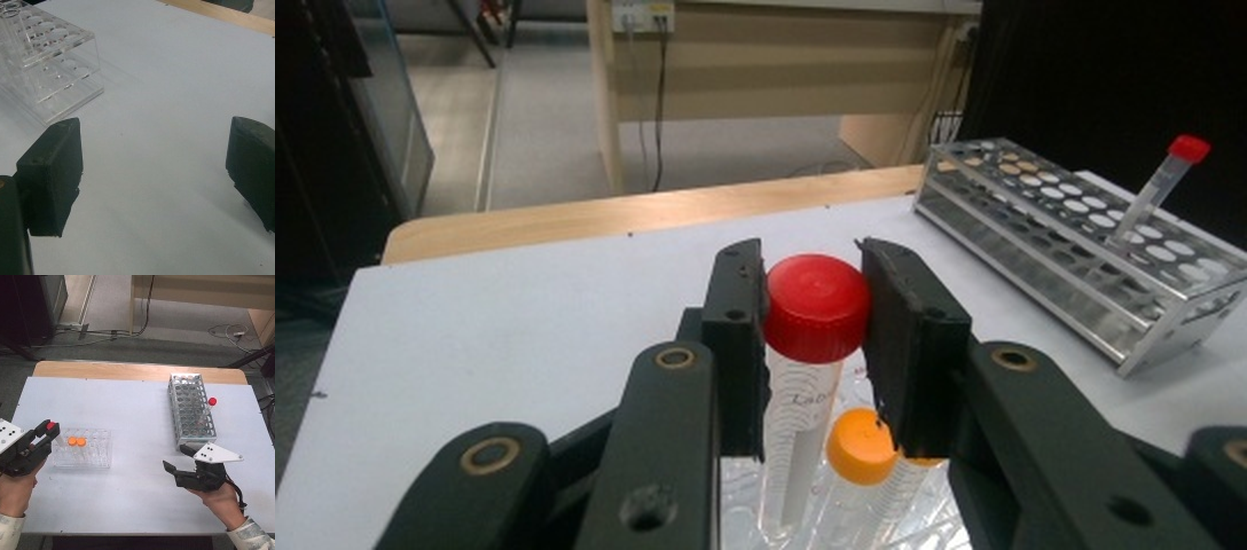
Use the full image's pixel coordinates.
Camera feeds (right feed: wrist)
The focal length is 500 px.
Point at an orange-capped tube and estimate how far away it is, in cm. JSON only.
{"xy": [862, 445], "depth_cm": 14.7}
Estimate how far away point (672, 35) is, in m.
1.425
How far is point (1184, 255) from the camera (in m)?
0.351
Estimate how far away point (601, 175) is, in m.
1.972
